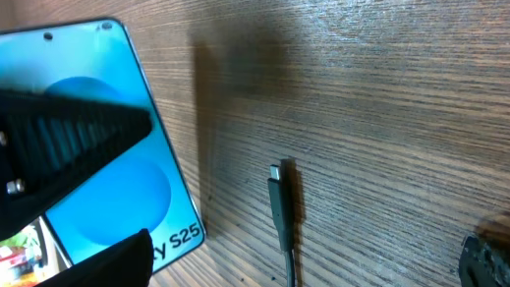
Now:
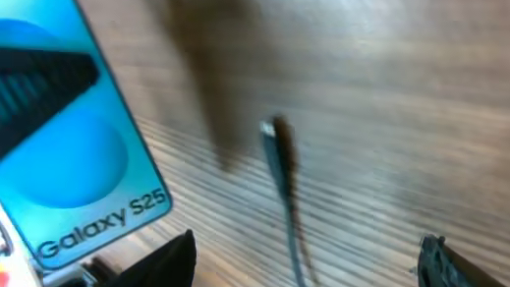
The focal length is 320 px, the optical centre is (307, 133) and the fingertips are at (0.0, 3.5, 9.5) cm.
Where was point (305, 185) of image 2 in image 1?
[309, 239]
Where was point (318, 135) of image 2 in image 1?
[327, 184]
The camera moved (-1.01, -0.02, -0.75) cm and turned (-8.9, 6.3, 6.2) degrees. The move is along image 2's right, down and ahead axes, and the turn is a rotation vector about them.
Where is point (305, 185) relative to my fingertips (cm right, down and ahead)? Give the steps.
In image 1: (309, 239)
Lens distortion: small
Corrected for the turn = (309, 239) rotated by (8.9, -6.3, -6.2) degrees = (283, 188)
Shift in x = 283 - 305 = -22 px
Pixels from centre = 283 - 307 = -24 px
Depth = (focal length · move right - pixels from centre · move ahead) / shift = (320 · (-1.01) - (-24) · (-0.75)) / (-22) = (-323.2 - 18) / (-22) = -341.2 / (-22) = 15.5 cm
Right of the camera = (x - centre x) · depth / focal length = (305 - 307) · 15.5 / 320 = -0.1 cm
Down from the camera = (y - centre y) · depth / focal length = (185 - 133) · 15.5 / 320 = 2.5 cm
Offset = (right, down, depth) - fingertips = (-0.1, 2.5, 15.5) - (0.0, 3.5, 9.5) = (-0.1, -1.0, 6.0) cm
If I closed now, would that point be between the fingertips? no
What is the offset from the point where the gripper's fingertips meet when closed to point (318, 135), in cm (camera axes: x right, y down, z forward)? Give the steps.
In image 1: (327, 184)
Lens distortion: small
Corrected for the turn = (327, 184) rotated by (8.9, -6.3, -6.2) degrees = (294, 133)
Shift in x = 294 - 318 = -24 px
Pixels from centre = 294 - 307 = -13 px
Depth = (focal length · move right - pixels from centre · move ahead) / shift = (320 · (-1.01) - (-13) · (-0.75)) / (-24) = (-323.2 - 9.75) / (-24) = -332.95 / (-24) = 13.9 cm
Right of the camera = (x - centre x) · depth / focal length = (318 - 307) · 13.9 / 320 = 0.5 cm
Down from the camera = (y - centre y) · depth / focal length = (135 - 133) · 13.9 / 320 = 0.1 cm
Offset = (right, down, depth) - fingertips = (0.5, 0.1, 13.9) - (0.0, 3.5, 9.5) = (0.5, -3.4, 4.4) cm
If I closed now, would that point be between the fingertips? no
